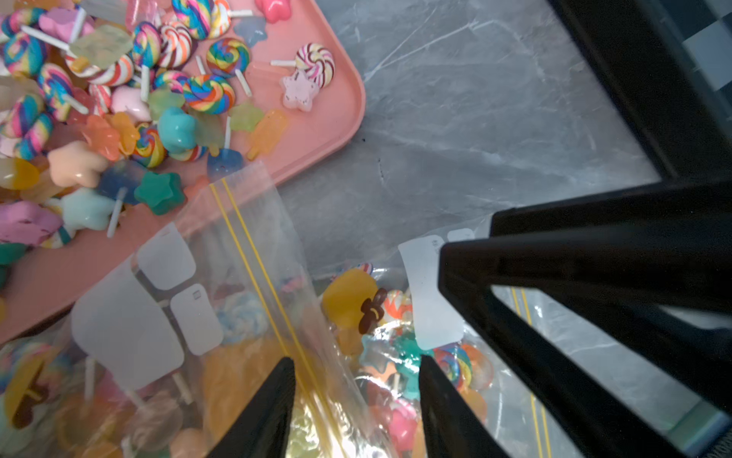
Input: How far off is the surface at column 212, row 399 from whoever took this picture, in cm?
Output: 11
Input: what is distance of the surface at column 501, row 222 to the camera
Report lengths in cm.
Output: 10
Input: Quick sanity check: the surface at column 501, row 344 more than 3 centimetres out from the camera?
Output: yep
Input: What depth would a depth sensor at the camera report for the surface at column 308, row 344, in cm?
Output: 12
